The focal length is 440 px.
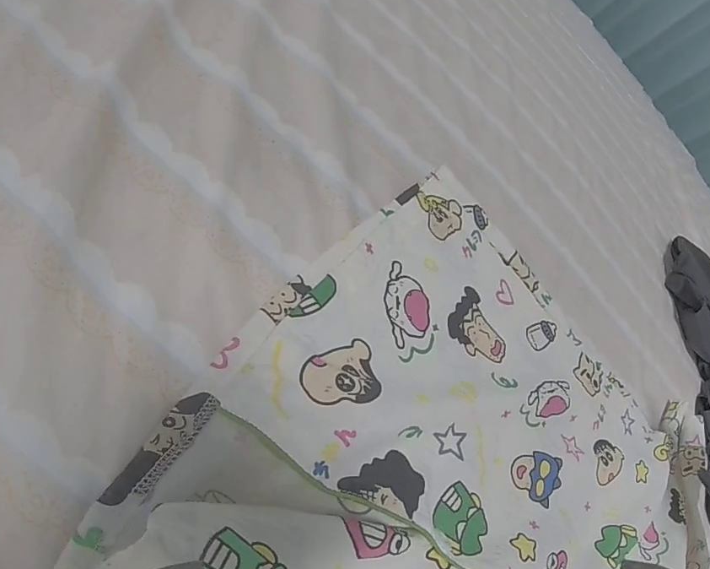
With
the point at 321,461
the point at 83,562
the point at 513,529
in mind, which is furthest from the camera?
the point at 513,529

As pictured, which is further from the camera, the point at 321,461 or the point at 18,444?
the point at 321,461

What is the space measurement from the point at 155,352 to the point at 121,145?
4.59 inches

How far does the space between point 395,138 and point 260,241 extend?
0.512ft

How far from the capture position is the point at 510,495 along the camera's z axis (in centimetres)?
25.7

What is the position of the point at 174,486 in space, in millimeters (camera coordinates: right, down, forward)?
(-79, 83, 167)

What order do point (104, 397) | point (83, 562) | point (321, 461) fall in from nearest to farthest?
point (83, 562) < point (104, 397) < point (321, 461)

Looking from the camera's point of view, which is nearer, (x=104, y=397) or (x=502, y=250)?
(x=104, y=397)

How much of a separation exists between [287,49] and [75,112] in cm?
16.6

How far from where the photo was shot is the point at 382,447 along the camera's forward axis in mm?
226

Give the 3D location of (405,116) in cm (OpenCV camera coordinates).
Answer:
(4.0, -14.3, 36.2)

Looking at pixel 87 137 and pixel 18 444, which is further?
pixel 87 137

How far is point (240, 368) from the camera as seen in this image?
0.209 m

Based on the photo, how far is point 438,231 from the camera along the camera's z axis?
1.046 feet

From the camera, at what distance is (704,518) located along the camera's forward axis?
1.062ft

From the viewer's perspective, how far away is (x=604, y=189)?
0.544 metres

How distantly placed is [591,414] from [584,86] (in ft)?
1.995

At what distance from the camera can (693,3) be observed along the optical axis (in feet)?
3.160

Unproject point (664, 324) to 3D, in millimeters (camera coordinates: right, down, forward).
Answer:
(420, 43, 505)

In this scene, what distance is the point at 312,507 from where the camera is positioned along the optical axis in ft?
0.628

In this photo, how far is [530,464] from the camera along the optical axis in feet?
0.902

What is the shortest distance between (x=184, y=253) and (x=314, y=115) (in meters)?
0.146

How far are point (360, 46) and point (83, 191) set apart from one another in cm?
27.0
